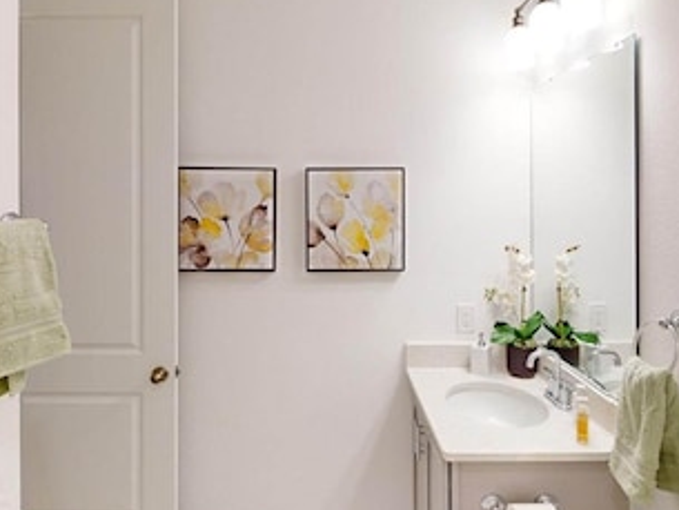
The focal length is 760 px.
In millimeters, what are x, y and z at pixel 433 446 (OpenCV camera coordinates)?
(315, 646, 2546)

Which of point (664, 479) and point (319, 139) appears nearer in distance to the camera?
point (664, 479)

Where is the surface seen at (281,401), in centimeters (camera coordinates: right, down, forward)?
(-25, 65, 332)

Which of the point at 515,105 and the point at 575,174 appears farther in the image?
the point at 515,105

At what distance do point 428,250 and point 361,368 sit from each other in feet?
1.94

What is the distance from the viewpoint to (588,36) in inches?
101

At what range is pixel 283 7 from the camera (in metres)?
3.37

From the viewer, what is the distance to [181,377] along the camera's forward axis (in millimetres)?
3331

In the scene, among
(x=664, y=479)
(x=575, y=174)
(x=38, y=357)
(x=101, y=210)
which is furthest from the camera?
(x=101, y=210)

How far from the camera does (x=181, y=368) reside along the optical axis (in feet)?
10.9

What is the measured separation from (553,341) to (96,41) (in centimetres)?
219

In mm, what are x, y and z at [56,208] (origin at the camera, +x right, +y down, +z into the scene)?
(-1173, -192, 3188)

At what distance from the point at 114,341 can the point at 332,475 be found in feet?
3.61

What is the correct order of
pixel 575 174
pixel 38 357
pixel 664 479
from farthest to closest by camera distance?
1. pixel 575 174
2. pixel 664 479
3. pixel 38 357

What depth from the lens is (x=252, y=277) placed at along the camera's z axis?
10.9ft

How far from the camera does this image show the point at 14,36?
165 cm

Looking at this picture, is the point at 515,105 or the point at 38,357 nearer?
the point at 38,357

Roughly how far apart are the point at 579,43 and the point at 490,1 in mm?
835

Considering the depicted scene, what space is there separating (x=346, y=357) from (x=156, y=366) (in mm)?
805

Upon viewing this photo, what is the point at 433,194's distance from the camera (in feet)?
11.0

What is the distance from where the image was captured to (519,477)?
2069mm

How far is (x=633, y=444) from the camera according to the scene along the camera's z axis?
183 cm

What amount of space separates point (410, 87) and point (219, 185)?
0.93 m
